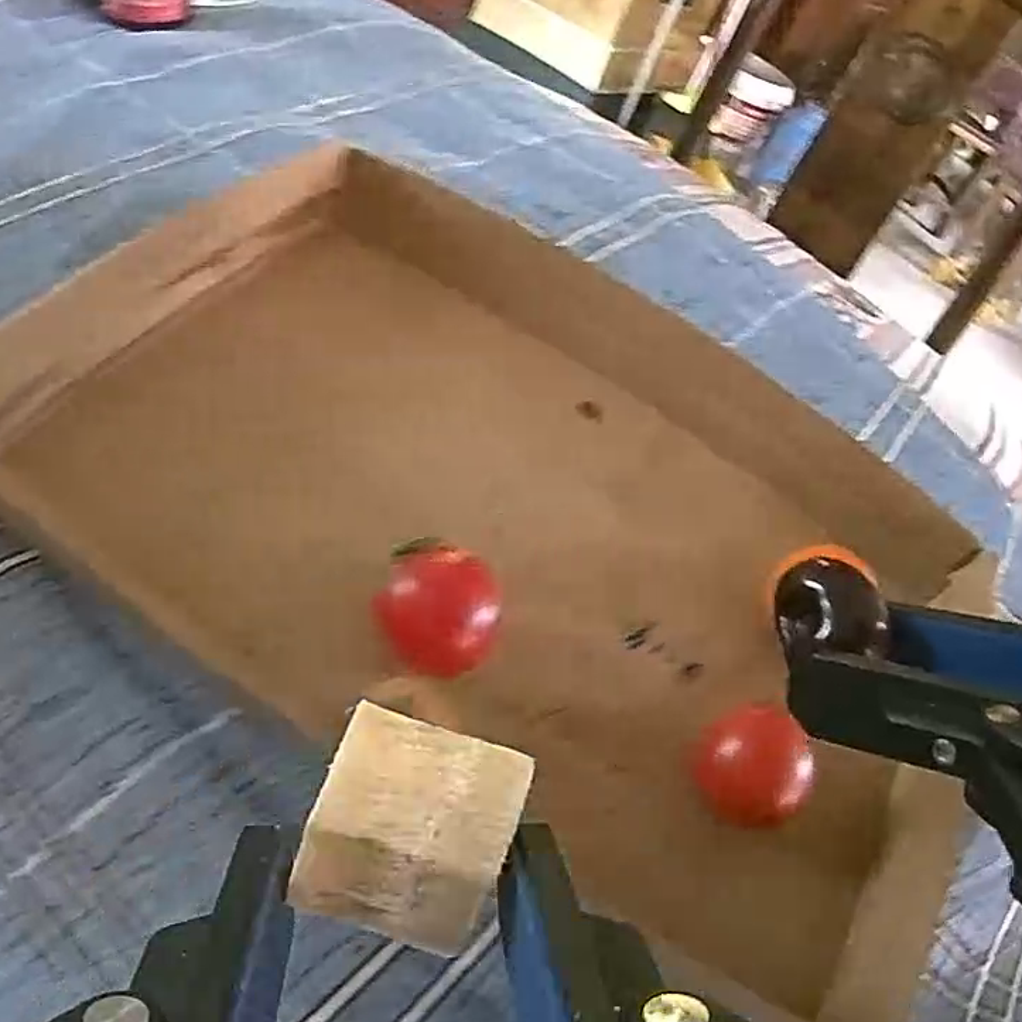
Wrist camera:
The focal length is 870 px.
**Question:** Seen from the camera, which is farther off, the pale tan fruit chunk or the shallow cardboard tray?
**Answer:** the shallow cardboard tray

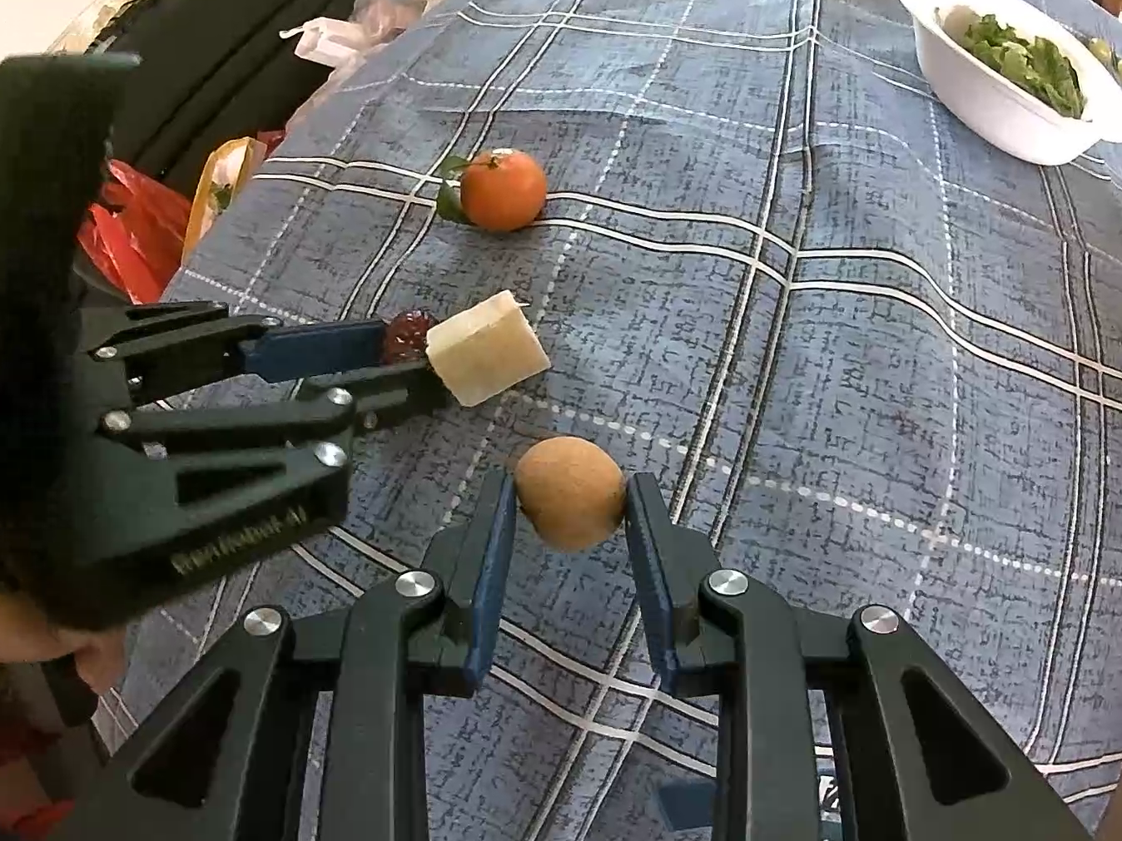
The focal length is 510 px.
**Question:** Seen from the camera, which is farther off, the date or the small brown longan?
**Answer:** the date

